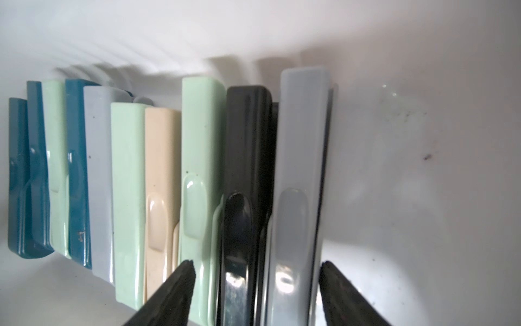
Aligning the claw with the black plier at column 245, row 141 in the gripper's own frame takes 0.5 centimeters to the left and 5.8 centimeters up.
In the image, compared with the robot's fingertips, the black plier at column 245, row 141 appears higher.
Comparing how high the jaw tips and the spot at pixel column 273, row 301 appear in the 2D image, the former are higher.
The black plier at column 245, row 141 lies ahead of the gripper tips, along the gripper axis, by 1.8 centimeters.
